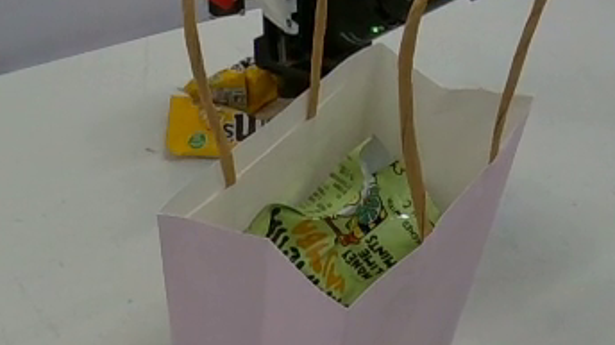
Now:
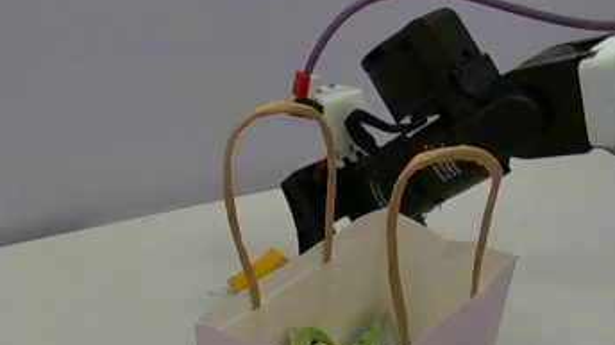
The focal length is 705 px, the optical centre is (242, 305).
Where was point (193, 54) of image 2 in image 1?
out of view
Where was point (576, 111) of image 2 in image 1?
moved
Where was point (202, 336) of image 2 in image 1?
[168, 228]
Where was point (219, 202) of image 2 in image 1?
[150, 40]
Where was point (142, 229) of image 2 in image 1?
[59, 76]
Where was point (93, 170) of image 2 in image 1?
out of view
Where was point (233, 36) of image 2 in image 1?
out of view
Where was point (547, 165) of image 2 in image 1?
out of view
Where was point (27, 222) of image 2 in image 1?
out of view
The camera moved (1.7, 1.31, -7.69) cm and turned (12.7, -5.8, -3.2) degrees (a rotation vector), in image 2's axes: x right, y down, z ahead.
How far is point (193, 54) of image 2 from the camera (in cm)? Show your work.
Match in image 1: out of view, so can't triangulate
Depth ≈ 73.5 cm
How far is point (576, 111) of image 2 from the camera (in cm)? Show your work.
Match in image 1: it moved, so can't triangulate
Depth ≈ 40.5 cm
